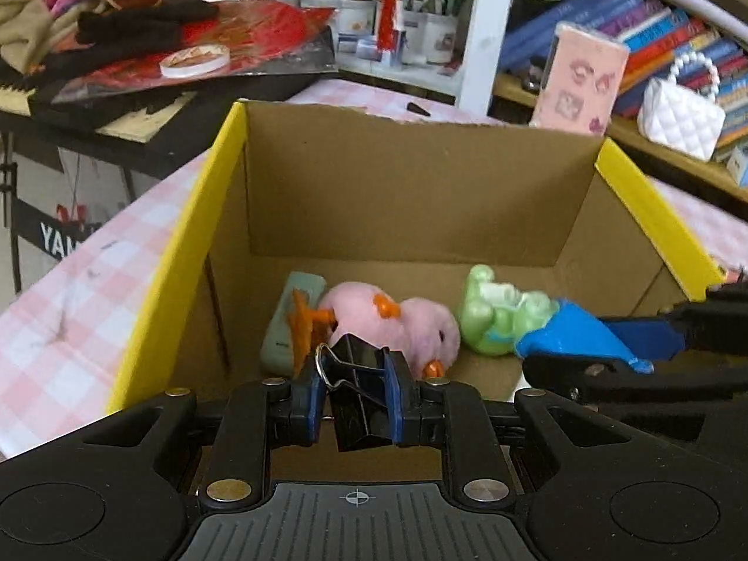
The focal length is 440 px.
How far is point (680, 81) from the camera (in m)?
0.447
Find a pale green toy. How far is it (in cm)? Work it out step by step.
Location: (496, 316)
Edges: (483, 354), (515, 287)
Size in the image = sqrt((515 - 483)^2 + (354 - 287)^2) = 74 px
Real size: about 4.3 cm
Depth = focal length * real size / size in the image = 440 * 4.3 / 74 = 25.6 cm
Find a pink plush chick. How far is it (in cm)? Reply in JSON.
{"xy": [430, 323], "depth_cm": 21.9}
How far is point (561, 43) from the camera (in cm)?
37.0
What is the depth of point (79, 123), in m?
0.413
